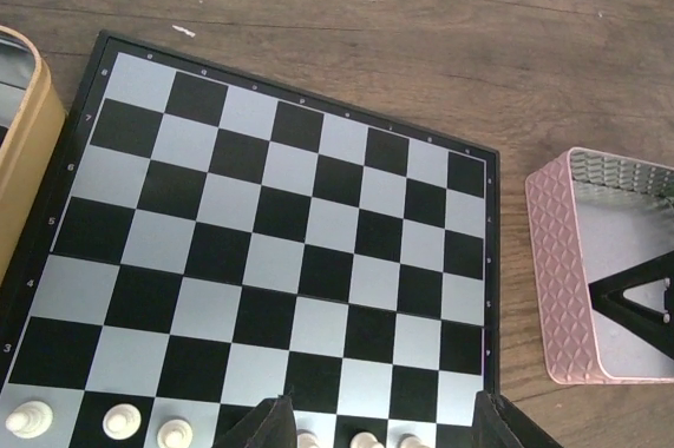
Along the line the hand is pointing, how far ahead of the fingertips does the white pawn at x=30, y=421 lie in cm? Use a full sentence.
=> To be level with the white pawn at x=30, y=421, the gripper must still advance 8.1 centimetres.
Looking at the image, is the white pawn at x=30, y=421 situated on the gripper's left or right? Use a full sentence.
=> To reach the white pawn at x=30, y=421, the hand has to go left.
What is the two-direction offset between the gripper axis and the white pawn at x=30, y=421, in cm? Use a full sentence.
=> Aligning the claw with the white pawn at x=30, y=421 in the gripper's own frame takes 15.7 centimetres left and 8.0 centimetres down.
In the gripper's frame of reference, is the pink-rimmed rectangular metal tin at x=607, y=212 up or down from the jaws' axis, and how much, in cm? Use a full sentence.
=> The up/down move of the end effector in its own frame that lines it up with the pink-rimmed rectangular metal tin at x=607, y=212 is 6.4 centimetres down.
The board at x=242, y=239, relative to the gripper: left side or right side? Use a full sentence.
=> To center on the board, the arm must translate left.
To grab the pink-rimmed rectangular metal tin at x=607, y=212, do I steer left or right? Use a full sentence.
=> Relative to the gripper, the pink-rimmed rectangular metal tin is on the right.
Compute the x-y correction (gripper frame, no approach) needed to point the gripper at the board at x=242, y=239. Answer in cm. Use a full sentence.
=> The alignment correction needed for the board at x=242, y=239 in the gripper's frame is 8.2 centimetres left and 3.3 centimetres down.
